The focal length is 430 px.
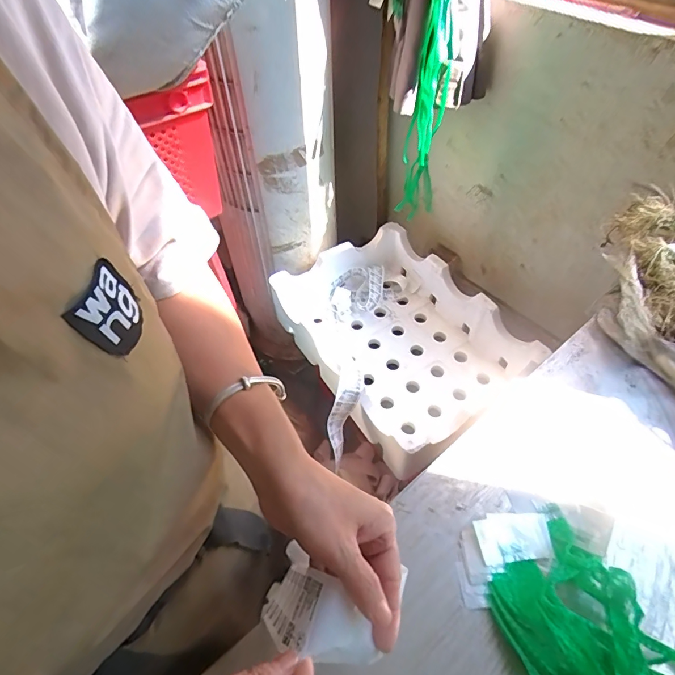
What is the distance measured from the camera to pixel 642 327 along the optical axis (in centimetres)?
51.7

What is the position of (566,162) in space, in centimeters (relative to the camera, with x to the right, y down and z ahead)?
(47.6, -36.3, 88.7)

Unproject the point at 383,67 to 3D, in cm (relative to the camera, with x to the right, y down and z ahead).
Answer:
(10.9, -64.5, 102.1)

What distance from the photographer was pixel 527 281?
1129 mm

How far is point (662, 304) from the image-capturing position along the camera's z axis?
0.542m

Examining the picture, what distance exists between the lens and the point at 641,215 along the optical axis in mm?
593

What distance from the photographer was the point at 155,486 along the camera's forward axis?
0.251 meters

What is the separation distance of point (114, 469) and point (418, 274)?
1.103 meters

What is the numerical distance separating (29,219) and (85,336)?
0.054 m

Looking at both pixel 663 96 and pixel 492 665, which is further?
pixel 663 96

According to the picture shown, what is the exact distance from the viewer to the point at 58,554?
0.198 metres

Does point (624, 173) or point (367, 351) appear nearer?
point (624, 173)

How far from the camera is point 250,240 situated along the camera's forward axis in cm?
116.9

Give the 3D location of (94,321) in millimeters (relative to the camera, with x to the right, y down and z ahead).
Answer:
(-113, -8, 199)

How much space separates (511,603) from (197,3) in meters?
0.796

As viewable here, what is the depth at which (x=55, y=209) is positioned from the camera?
0.183m

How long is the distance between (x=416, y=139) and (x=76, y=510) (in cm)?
96.7

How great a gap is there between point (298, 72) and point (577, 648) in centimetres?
99.9

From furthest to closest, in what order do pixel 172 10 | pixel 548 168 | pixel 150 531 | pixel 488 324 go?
pixel 488 324
pixel 548 168
pixel 172 10
pixel 150 531

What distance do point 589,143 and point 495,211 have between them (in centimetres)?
27.8

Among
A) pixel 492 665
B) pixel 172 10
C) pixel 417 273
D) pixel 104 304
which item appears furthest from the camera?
pixel 417 273

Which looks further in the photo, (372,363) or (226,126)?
(372,363)

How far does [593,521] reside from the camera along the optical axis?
1.350 feet
